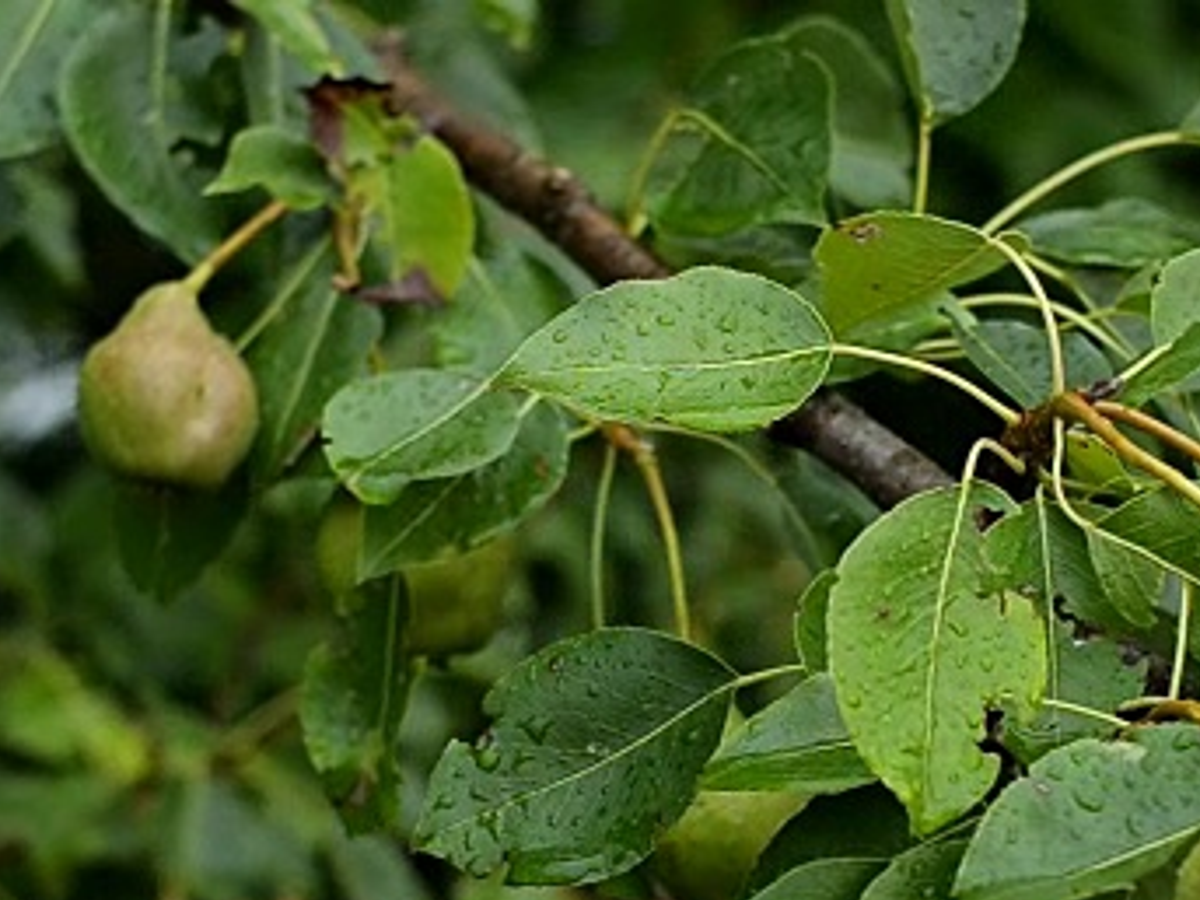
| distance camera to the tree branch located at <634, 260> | 100.2 centimetres. |
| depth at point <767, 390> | 80.8 centimetres. |
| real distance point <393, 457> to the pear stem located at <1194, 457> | 17.0 centimetres. |
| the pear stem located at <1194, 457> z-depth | 81.2 centimetres. |
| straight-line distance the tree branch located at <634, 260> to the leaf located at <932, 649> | 25.0 centimetres. |
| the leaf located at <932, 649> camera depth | 77.6 centimetres. |
